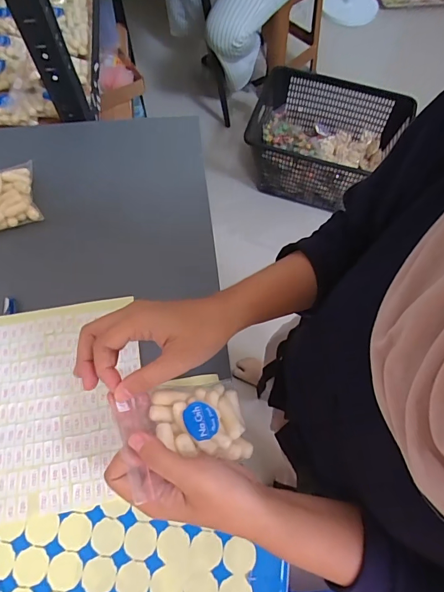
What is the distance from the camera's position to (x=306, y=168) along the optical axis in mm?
1413

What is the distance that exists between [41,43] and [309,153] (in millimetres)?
1323

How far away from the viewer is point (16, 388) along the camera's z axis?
1.359 ft

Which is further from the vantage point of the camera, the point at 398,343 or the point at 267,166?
the point at 267,166

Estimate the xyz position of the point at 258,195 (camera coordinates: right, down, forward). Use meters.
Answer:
(0.178, -0.480, 1.826)

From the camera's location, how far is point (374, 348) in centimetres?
25.7

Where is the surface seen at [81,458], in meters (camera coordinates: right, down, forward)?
(-0.135, 0.157, 0.378)

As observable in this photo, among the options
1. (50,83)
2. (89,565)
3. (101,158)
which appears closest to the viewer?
(89,565)

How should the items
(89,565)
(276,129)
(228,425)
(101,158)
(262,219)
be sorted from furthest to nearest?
(262,219)
(276,129)
(101,158)
(89,565)
(228,425)

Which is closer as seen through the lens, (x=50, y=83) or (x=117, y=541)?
(x=117, y=541)

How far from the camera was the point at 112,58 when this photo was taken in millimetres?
1208

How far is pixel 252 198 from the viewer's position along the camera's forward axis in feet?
6.005

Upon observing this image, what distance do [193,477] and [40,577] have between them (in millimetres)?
209

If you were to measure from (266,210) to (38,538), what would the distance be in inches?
66.49

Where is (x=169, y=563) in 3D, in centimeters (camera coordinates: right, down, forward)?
(-4.6, 23.7, 34.4)

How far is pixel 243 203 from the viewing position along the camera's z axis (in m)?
1.838

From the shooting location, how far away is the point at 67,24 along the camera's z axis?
69.1 cm

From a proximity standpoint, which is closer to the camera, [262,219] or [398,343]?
[398,343]

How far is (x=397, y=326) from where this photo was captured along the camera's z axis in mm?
240

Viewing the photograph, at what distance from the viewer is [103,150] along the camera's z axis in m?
0.612

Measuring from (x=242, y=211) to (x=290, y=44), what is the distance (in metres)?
0.837

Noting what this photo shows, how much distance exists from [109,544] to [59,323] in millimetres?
228

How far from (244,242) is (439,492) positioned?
5.775ft
